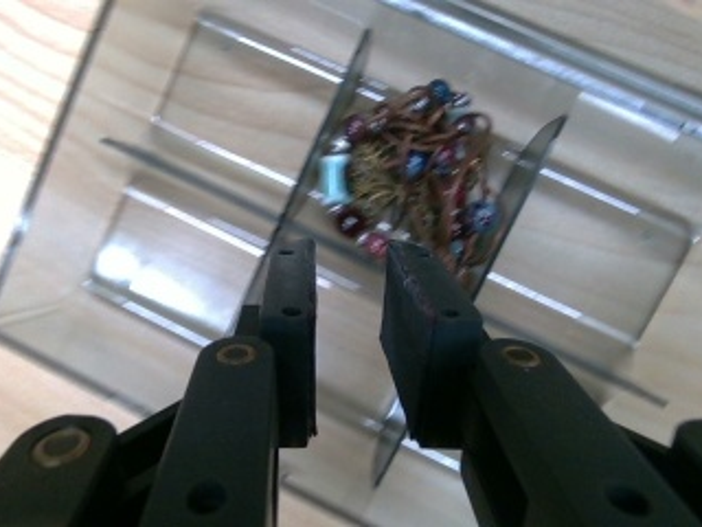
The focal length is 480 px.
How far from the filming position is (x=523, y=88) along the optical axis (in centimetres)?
15.7

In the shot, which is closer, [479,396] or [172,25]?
[479,396]

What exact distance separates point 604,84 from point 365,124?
0.256ft

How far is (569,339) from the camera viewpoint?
0.537 feet

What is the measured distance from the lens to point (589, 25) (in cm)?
15.7

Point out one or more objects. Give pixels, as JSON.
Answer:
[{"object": "clear plastic organiser box", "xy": [53, 273]}]

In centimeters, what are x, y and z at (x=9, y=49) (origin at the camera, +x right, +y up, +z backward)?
(-12.4, 7.8, -16.2)

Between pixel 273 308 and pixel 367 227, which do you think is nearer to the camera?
pixel 273 308

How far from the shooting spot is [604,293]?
0.16 metres

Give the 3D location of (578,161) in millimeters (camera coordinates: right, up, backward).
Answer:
(72, 33, -159)

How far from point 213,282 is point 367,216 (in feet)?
0.20

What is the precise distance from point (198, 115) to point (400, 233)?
8.0 centimetres

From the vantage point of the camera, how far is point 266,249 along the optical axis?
0.16m

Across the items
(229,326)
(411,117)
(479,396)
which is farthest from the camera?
(229,326)

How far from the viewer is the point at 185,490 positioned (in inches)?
1.83

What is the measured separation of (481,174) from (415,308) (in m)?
0.09

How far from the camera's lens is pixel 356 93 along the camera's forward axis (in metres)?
0.16

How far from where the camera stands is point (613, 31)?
157 mm
